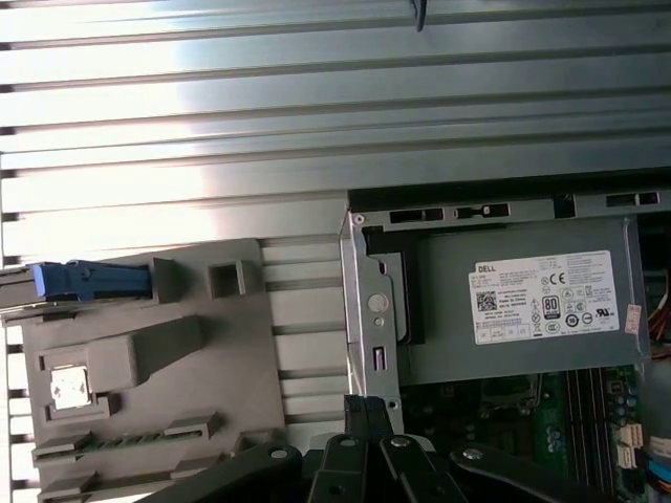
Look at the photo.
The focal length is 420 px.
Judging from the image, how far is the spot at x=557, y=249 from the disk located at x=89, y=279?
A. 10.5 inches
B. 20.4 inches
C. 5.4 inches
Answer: A
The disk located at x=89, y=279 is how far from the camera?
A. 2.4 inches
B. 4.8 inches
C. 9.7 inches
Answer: C
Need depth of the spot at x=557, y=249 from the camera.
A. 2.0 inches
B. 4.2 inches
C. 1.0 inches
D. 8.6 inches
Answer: D
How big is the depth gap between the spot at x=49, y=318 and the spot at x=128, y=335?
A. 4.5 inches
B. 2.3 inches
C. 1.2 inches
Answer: A
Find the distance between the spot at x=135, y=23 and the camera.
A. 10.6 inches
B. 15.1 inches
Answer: B
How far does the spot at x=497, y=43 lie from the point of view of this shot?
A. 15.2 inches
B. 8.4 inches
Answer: A
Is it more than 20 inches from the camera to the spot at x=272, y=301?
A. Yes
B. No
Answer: B
